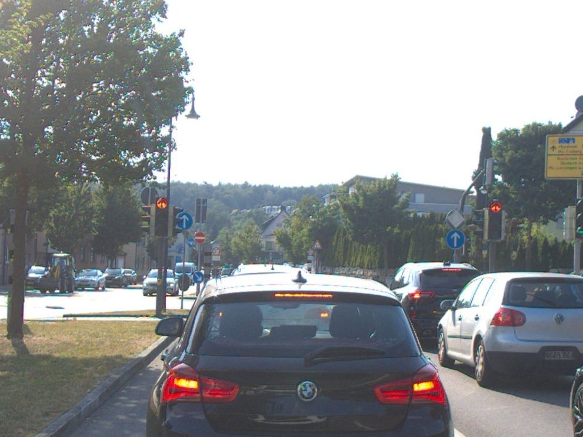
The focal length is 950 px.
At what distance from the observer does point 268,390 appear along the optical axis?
190 inches

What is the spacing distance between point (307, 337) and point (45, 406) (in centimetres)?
452

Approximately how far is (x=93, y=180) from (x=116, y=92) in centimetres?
172

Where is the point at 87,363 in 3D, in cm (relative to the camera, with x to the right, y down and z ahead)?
(-288, 194, 1325)

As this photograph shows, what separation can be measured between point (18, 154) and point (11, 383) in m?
6.05

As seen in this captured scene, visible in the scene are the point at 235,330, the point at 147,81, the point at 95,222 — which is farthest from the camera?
the point at 95,222

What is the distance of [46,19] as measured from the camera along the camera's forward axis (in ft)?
24.5

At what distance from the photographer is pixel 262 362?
485cm

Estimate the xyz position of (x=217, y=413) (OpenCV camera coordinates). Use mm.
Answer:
(-375, 943, 4791)

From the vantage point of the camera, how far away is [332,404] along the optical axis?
15.9ft

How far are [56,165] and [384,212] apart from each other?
1831 inches

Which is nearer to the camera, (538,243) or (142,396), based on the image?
(142,396)

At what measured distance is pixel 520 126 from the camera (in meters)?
56.7

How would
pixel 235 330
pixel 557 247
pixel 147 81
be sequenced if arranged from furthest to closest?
1. pixel 557 247
2. pixel 147 81
3. pixel 235 330

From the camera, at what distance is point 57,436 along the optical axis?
25.4 feet

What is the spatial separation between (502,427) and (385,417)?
460cm

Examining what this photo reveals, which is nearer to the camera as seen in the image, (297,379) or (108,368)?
(297,379)

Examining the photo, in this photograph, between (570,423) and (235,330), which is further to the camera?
(570,423)

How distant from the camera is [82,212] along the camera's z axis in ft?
251

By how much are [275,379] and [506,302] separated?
8005 millimetres

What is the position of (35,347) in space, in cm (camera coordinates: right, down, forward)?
(-438, 209, 1601)

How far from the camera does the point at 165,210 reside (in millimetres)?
28497

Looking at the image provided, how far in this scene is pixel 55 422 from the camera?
8302mm
